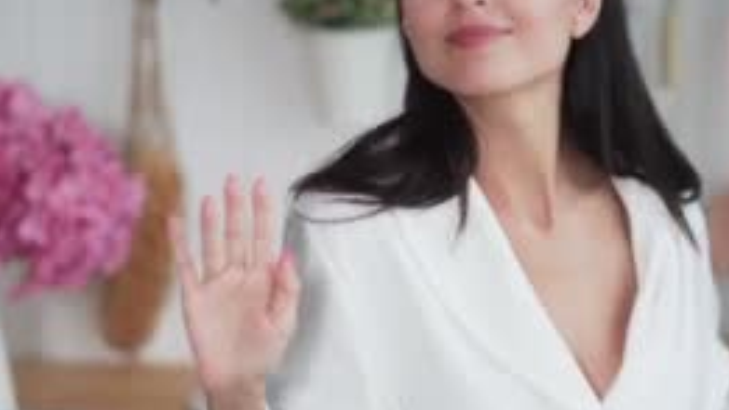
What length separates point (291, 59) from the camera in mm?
3501

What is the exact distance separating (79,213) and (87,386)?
1.27 ft

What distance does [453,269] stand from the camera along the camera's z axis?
220cm

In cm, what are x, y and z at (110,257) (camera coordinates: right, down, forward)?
(-33, 7, 319)

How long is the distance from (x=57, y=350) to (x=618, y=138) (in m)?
1.46

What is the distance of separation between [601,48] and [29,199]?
1.01m

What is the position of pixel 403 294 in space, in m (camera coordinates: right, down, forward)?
(0.03, 0.08, 2.18)

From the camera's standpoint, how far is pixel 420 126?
2.27m

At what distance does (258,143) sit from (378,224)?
4.37 ft

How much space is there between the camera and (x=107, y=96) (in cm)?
352

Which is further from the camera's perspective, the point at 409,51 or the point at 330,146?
the point at 330,146

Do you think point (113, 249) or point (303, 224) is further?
point (113, 249)

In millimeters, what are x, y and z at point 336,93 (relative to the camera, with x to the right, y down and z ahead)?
(-38, -153, 3364)

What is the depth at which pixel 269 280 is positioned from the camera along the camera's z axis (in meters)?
1.98

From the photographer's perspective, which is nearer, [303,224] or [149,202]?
[303,224]

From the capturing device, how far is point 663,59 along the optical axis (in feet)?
11.1

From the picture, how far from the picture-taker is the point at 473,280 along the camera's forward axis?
219cm

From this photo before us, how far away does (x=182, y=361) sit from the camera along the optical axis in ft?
11.7

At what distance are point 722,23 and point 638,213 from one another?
1.20 meters

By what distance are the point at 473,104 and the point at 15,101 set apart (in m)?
1.01

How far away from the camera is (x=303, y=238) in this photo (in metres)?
2.21
